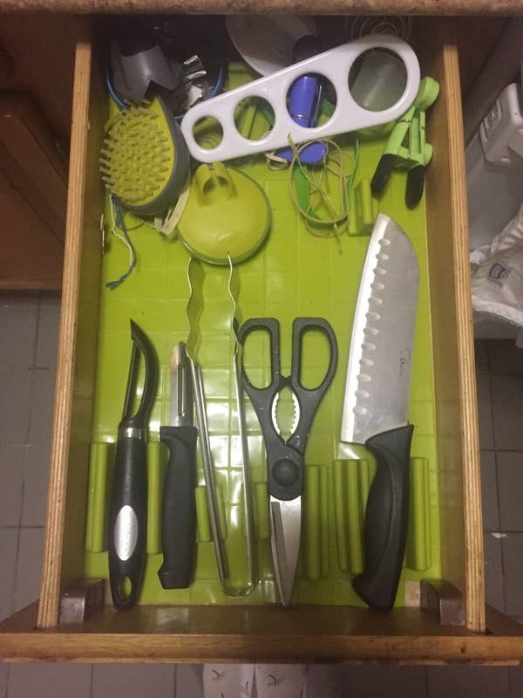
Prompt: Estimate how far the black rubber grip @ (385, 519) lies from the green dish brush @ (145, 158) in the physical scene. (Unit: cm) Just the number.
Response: 32.4

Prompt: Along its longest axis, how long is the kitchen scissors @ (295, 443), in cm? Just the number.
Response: 21.2

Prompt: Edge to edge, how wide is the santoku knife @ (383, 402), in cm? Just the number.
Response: 4.8

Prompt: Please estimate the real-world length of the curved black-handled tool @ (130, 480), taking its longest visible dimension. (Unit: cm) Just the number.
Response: 20.8

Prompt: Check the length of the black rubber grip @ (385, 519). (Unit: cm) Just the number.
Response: 13.1

